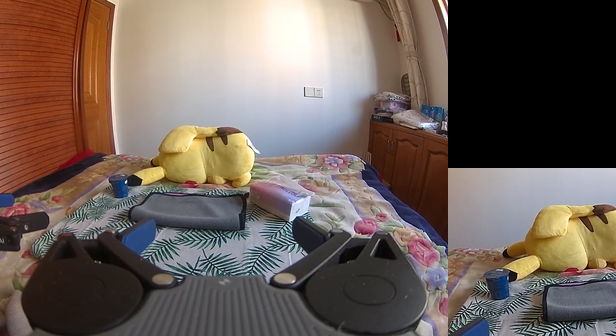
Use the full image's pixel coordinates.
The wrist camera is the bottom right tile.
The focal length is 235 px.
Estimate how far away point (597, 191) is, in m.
1.724
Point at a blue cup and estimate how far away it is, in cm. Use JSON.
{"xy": [498, 284], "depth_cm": 56.9}
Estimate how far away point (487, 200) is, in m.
1.727
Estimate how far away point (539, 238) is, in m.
0.750
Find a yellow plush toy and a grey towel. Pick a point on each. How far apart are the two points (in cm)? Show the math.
Yellow plush toy: at (583, 239), depth: about 78.5 cm
Grey towel: at (606, 297), depth: about 54.0 cm
Offset in the image plane: about 16.6 cm
Depth offset = 78.5 - 54.0 = 24.5 cm
Total distance = sqrt(offset in the image plane^2 + depth offset^2) = sqrt(16.6^2 + 24.5^2) = 29.6 cm
